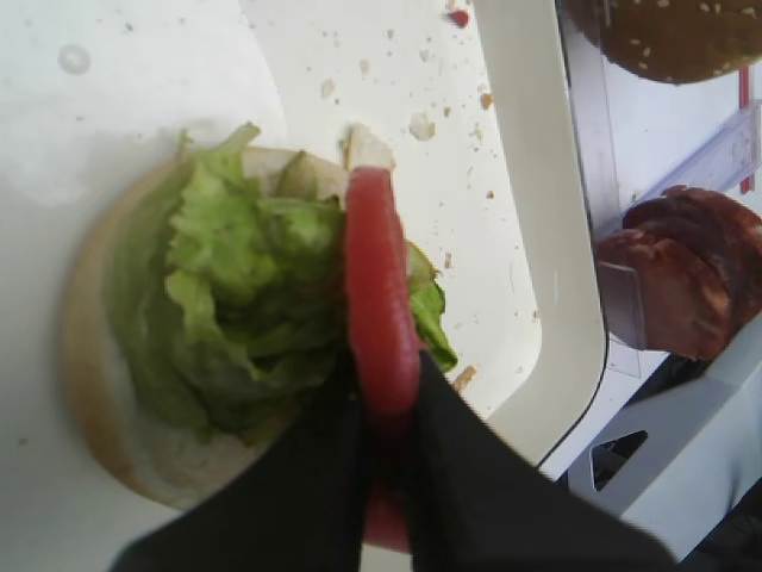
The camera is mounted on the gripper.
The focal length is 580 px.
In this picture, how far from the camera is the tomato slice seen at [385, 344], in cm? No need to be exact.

10 cm.

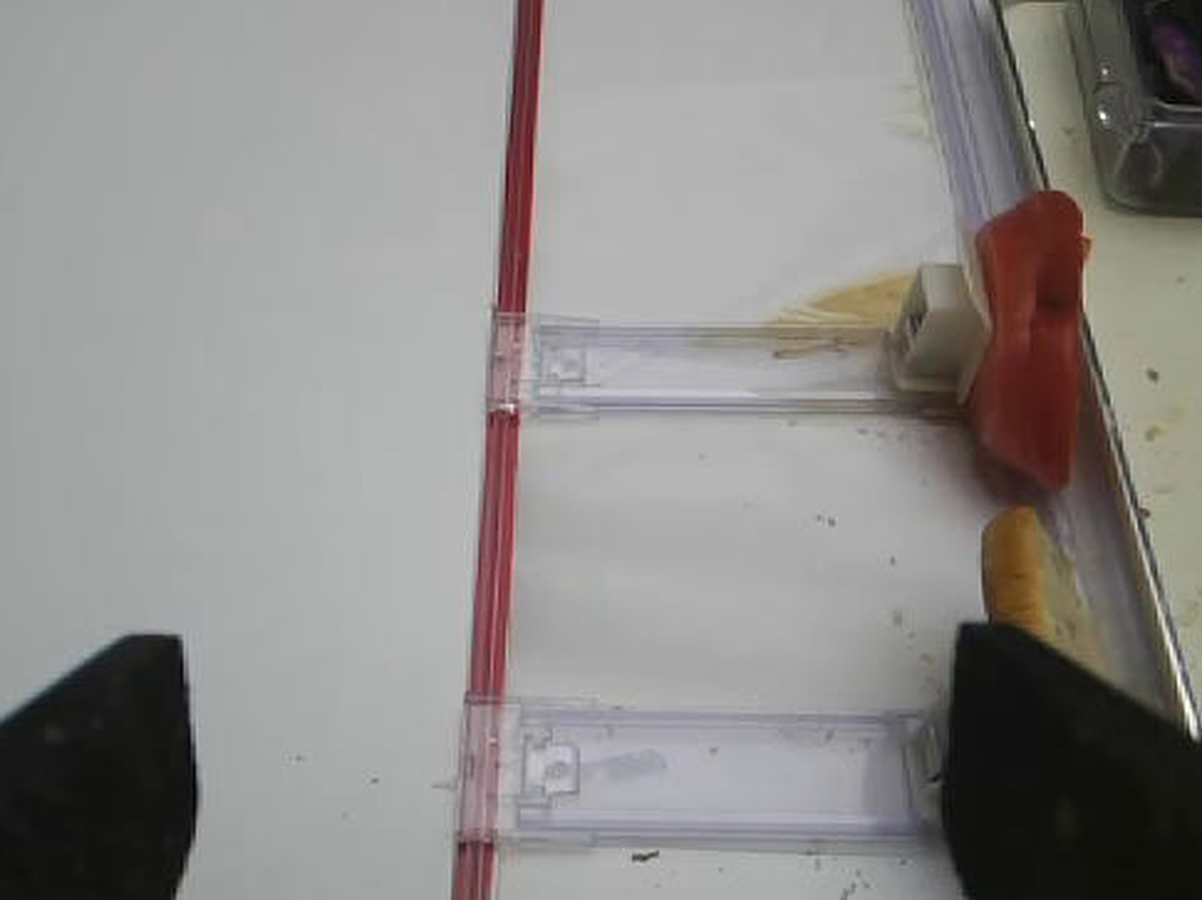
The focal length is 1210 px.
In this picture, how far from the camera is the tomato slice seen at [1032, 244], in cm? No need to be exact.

36 cm.

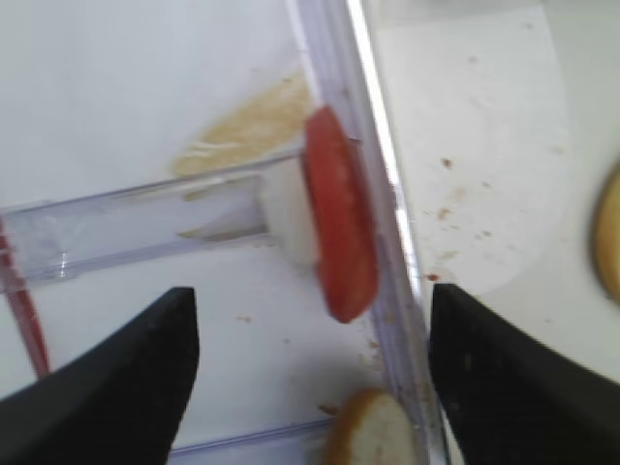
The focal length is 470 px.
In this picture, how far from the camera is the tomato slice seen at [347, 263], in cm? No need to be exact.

17 cm.

